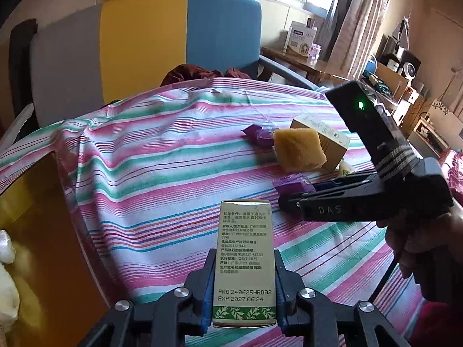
the green-and-white carton physical width: 3.0 cm
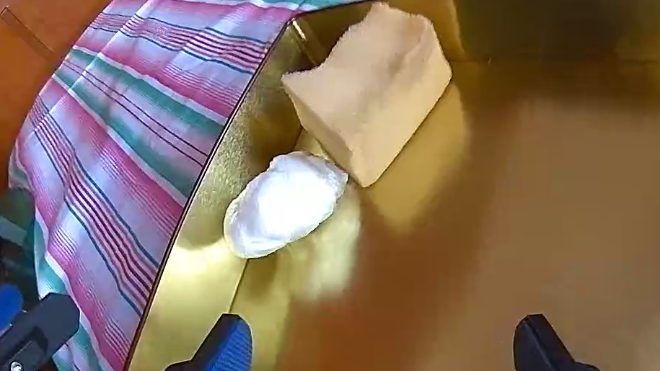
the white plastic-wrapped ball physical width: 3.7 cm
